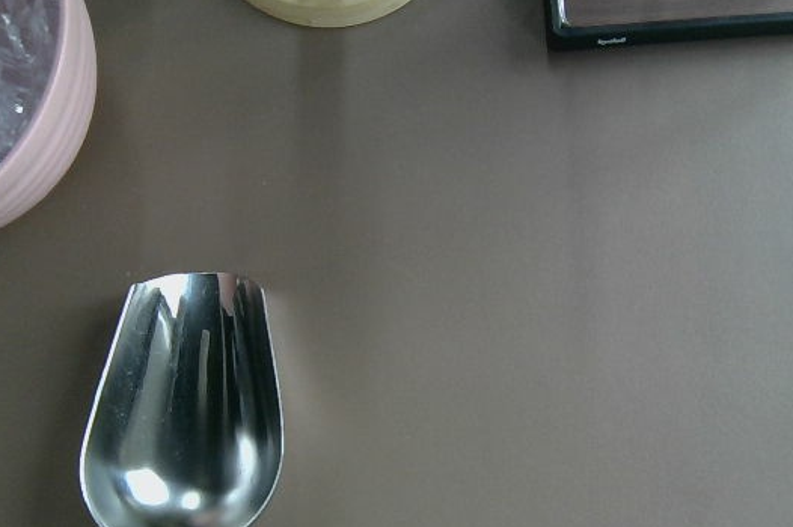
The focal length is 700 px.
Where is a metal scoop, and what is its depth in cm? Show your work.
Location: (187, 414)
Endpoints: (79, 467), (261, 510)
Span in pixels = √((261 − 79)² + (510 − 467)²) = 187 px
True span ≈ 9.1 cm
Depth = focal length × true span / span in pixels = 700 × 9.1 / 187 = 34.1 cm
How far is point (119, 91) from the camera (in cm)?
39.4
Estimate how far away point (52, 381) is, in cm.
38.2
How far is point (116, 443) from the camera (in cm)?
34.8
